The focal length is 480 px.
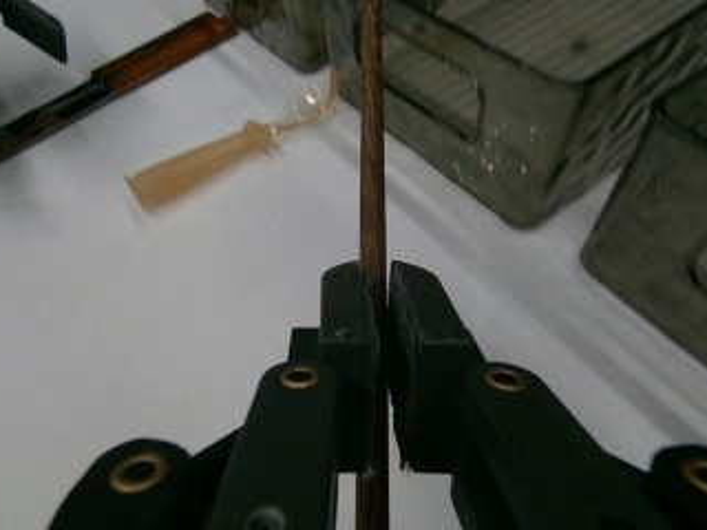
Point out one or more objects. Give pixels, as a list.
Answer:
- chopstick (374,133)

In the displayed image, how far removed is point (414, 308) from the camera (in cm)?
8.3

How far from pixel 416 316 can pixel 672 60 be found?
17.1cm

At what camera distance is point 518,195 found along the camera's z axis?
0.206 m

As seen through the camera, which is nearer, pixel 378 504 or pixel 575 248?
pixel 378 504

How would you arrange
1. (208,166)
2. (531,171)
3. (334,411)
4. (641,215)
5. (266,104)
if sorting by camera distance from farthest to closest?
(266,104), (208,166), (531,171), (641,215), (334,411)

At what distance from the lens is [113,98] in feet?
1.025

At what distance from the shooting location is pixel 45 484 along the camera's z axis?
6.89 inches

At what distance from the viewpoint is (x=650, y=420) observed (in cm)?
16.9

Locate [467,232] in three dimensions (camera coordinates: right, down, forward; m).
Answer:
(0.051, -0.014, 0.220)

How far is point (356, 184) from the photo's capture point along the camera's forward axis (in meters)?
0.245

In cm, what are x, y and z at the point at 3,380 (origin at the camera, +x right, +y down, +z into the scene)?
(-15.5, 5.1, 20.2)

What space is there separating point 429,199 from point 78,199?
7.63 inches

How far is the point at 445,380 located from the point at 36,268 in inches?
9.49

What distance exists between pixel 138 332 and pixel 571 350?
180 millimetres

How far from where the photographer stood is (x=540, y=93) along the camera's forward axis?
0.541ft

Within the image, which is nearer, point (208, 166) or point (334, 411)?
point (334, 411)

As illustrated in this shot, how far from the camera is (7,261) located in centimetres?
24.1
